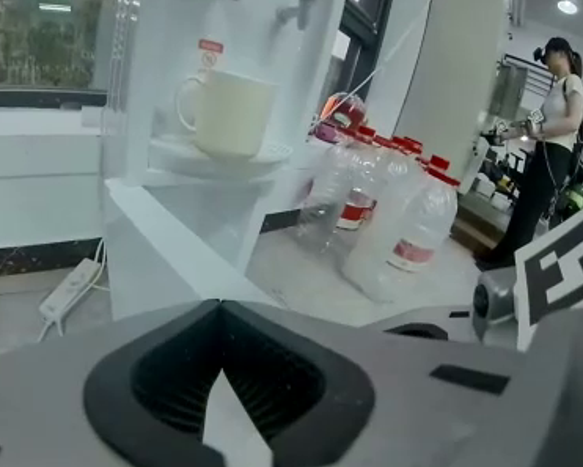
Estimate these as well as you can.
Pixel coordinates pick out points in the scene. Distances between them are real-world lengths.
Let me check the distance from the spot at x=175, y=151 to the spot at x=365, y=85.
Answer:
146.9 centimeters
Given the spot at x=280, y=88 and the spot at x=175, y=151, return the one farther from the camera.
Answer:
the spot at x=280, y=88
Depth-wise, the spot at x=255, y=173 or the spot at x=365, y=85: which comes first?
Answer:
the spot at x=255, y=173
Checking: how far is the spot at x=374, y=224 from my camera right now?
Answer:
86.6 centimeters
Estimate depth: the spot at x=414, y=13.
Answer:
101.1 centimeters
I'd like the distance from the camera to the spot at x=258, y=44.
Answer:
26.0 centimeters
